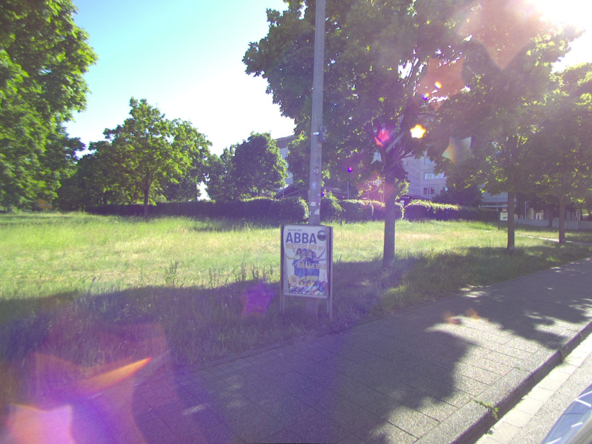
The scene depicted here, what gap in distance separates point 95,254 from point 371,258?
8569 mm

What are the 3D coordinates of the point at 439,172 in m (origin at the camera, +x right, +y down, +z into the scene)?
(6.05, -1.98, 15.50)

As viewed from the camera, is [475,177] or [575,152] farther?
[475,177]

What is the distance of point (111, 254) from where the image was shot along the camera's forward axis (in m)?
11.4

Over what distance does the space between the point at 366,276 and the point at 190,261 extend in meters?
4.80

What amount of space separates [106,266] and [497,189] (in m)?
14.6

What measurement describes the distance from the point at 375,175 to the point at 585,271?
6364 mm

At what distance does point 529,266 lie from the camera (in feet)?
35.1

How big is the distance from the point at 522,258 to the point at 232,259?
378 inches

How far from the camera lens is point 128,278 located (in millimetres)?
7661

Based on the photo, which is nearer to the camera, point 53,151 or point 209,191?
point 53,151

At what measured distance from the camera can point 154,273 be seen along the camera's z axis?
832 centimetres

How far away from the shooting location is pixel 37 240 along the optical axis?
1272cm

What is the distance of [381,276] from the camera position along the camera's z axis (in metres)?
7.80

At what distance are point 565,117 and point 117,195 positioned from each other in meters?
31.1

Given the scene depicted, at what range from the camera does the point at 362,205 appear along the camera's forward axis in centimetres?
3178

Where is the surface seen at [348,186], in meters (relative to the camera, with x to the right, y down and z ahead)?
(5.08, -3.34, 35.77)

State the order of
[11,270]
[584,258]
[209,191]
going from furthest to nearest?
[209,191], [584,258], [11,270]

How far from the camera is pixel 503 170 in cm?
1388

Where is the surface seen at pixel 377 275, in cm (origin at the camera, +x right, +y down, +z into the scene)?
(179, 112, 804)

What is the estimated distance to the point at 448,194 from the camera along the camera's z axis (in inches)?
2787

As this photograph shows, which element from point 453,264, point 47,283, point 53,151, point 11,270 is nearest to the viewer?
point 47,283

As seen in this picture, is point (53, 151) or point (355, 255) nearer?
point (355, 255)
